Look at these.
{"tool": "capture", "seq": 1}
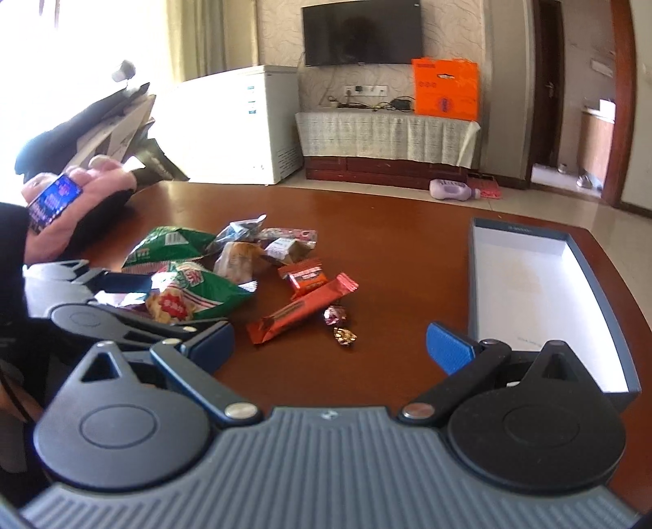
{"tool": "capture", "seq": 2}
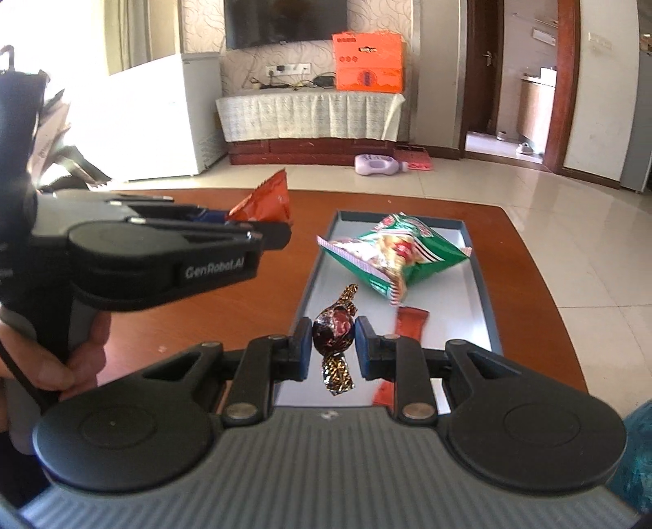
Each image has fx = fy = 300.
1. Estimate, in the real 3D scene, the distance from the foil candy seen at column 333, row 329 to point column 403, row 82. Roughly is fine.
1.9 metres.
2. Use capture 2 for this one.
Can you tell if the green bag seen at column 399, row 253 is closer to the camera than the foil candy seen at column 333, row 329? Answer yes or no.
No.
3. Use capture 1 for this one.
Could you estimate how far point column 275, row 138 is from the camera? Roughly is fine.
2.0 metres.
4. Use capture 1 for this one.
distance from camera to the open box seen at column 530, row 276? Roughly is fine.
0.4 metres.
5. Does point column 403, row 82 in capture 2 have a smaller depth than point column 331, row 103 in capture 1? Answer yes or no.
Yes.
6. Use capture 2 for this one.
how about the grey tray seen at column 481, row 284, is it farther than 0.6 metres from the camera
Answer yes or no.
No.
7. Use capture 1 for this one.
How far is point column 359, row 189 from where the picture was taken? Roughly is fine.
2.0 metres.
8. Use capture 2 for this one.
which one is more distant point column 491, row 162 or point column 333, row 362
Point column 491, row 162.
